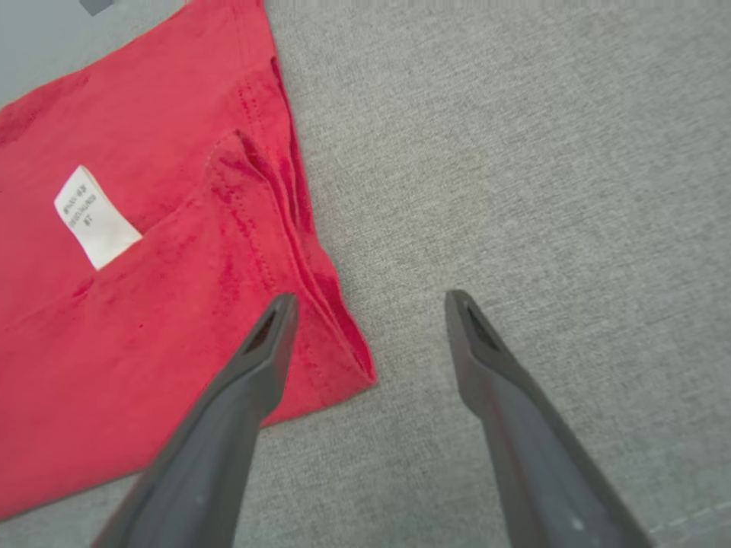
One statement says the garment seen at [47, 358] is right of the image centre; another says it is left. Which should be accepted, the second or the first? the second
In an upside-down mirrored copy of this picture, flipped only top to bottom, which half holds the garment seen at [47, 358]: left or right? left
